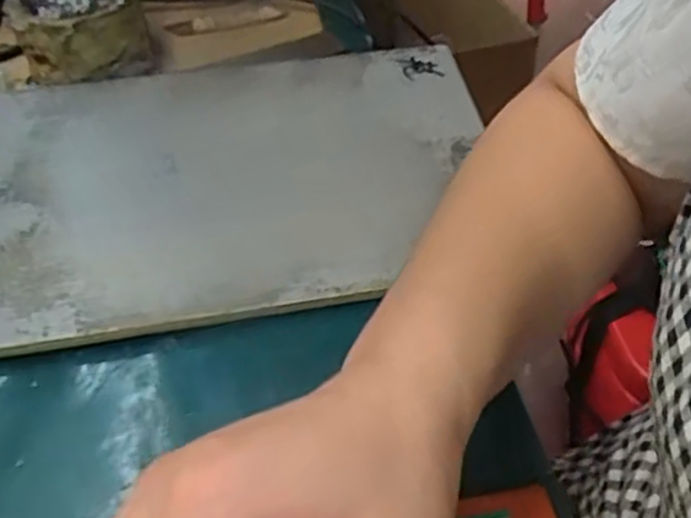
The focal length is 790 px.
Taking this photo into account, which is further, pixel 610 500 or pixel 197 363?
pixel 197 363

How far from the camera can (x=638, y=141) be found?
0.32 m

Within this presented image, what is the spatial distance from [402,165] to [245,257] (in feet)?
0.38

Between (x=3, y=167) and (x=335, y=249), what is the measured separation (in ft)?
0.66

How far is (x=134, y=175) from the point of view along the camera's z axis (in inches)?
18.15

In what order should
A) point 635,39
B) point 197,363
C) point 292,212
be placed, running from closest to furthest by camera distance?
point 635,39, point 197,363, point 292,212

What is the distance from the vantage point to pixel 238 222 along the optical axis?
0.44 m

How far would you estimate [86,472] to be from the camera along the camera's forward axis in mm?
353

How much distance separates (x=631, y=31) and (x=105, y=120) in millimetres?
306

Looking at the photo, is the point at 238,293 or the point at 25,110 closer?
the point at 238,293

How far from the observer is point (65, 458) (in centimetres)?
35.8

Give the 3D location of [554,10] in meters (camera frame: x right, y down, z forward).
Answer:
(0.678, -0.805, 2.540)

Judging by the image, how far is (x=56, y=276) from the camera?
416 mm

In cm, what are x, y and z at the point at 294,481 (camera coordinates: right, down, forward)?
(-1.2, 5.3, 18.8)

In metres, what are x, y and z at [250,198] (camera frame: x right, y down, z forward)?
(-0.054, -0.034, 0.454)

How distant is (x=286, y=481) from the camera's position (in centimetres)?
18.7

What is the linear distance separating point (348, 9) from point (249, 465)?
516 mm

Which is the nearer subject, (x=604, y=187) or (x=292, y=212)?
(x=604, y=187)

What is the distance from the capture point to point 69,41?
51.0cm

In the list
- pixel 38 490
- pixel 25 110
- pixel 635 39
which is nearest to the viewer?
pixel 635 39

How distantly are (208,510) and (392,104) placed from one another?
0.37 metres

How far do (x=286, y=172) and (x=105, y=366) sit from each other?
155 millimetres

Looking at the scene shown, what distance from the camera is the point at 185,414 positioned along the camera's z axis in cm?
37.4
